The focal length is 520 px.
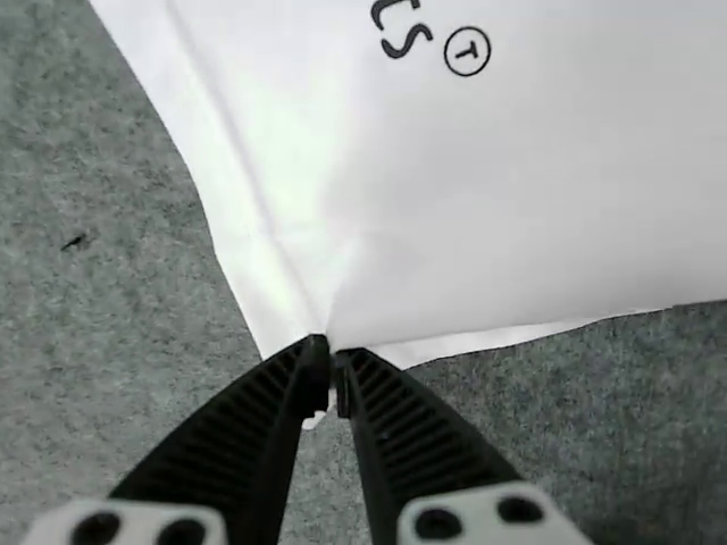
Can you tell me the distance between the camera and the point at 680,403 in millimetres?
162

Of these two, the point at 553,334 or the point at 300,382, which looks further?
the point at 553,334

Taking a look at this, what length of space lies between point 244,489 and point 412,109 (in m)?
0.10

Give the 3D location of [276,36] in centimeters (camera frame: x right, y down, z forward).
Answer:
(-2.0, -6.1, 13.8)

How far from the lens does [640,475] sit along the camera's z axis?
0.17 m

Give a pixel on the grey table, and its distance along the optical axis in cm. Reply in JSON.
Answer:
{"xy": [101, 284], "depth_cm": 16.9}

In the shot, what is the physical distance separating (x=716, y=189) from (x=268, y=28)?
12.4 cm

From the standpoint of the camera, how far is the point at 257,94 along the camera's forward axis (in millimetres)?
143

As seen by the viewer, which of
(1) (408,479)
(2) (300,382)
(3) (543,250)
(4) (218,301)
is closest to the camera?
(1) (408,479)

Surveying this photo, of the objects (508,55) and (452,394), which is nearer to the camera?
(508,55)

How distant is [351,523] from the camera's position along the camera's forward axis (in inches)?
7.56

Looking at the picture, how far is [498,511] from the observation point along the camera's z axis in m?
0.07

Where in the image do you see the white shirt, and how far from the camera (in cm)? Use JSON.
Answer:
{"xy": [511, 193], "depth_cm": 13.9}

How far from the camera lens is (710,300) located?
148mm

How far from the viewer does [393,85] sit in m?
0.13

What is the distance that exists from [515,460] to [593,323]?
5.5 cm

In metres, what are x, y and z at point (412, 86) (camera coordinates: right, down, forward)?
(0.016, -0.046, 0.134)

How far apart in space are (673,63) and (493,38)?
0.04 m

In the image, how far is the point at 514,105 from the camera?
0.437 feet
